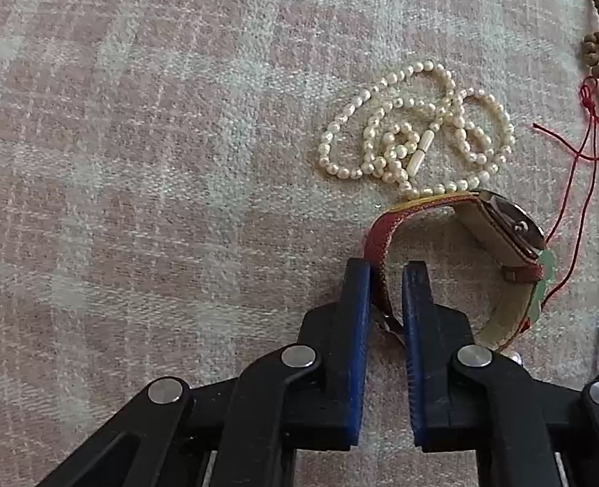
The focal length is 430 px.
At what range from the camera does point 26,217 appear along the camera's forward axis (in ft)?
0.403

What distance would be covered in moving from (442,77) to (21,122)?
0.513ft

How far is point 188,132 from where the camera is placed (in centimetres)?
13.2

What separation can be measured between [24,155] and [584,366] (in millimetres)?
223

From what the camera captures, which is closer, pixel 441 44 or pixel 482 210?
pixel 482 210

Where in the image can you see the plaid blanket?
[103,73]

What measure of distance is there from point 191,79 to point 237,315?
0.077 m

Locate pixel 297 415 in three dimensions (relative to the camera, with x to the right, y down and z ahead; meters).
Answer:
(-0.002, 0.031, 0.074)

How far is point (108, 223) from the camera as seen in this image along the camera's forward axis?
0.416 ft

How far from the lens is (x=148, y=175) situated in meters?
0.129

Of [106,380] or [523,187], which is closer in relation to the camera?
[106,380]

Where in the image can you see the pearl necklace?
(416, 136)

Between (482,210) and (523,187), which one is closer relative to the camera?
(482,210)

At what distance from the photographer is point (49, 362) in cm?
12.2

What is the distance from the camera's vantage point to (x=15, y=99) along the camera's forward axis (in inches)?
4.86

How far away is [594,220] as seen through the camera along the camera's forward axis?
0.148 meters

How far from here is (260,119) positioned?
13.5 cm

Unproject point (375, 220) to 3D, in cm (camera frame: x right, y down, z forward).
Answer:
(2.3, -0.7, 12.9)

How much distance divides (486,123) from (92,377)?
0.166 m

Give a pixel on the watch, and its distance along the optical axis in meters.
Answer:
[493, 226], 0.126 meters
